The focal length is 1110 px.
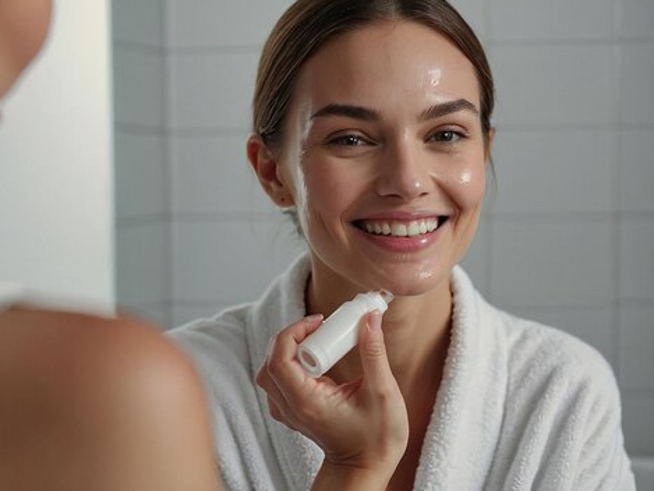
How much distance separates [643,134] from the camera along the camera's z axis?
4.96 feet

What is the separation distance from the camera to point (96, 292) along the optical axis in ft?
5.59

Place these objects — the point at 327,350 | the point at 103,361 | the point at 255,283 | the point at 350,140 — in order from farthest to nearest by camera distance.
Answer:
1. the point at 255,283
2. the point at 350,140
3. the point at 327,350
4. the point at 103,361

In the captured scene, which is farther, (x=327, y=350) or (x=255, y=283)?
(x=255, y=283)

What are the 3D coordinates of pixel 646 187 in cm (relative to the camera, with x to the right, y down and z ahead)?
(44, -8, 152)

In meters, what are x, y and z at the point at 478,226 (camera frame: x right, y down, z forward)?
(0.20, -0.03, 1.50)

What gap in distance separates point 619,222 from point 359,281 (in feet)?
1.99

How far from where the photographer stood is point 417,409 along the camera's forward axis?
3.72 feet

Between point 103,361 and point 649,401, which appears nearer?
point 103,361

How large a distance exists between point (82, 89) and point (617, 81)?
0.77 metres

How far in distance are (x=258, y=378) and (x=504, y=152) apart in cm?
70

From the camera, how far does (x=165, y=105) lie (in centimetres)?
157

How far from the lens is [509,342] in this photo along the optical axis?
1.17 meters

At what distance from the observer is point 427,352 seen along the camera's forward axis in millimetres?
1149

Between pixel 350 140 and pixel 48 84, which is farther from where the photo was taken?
pixel 48 84

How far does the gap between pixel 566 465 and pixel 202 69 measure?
773 mm

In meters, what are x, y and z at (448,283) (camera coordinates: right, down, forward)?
(0.13, 0.04, 1.17)

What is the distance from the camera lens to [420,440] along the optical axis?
112 cm

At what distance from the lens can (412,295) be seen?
3.35ft

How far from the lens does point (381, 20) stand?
1.03m

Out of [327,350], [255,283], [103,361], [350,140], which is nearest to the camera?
[103,361]

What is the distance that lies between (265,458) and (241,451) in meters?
0.03

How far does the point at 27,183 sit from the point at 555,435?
97 cm
